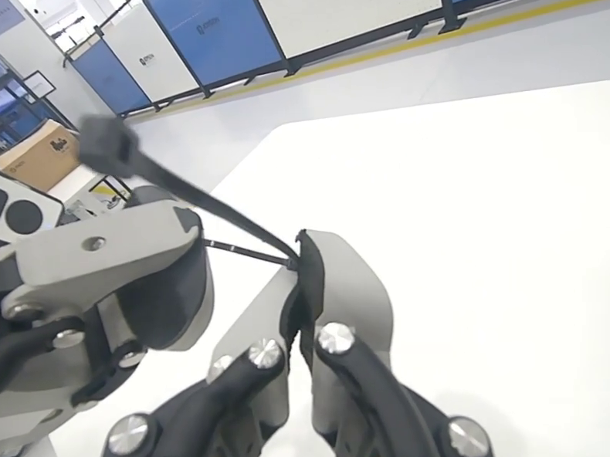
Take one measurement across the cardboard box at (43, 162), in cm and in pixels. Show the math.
Real span ~ 21.2 cm
Edge pixels: (26, 138), (57, 181)
Apparent span = sqrt((57 - 26)**2 + (181 - 138)**2) = 53 px
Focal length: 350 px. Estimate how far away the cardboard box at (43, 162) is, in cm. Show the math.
Distance = focal length * real span / apparent span = 350 * 21.2 / 53 = 140.0 cm
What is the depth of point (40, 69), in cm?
417.7
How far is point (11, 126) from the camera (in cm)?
350.0
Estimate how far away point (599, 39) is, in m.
1.37
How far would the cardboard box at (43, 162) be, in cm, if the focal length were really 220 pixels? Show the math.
Distance = focal length * real span / apparent span = 220 * 21.2 / 53 = 88.0 cm
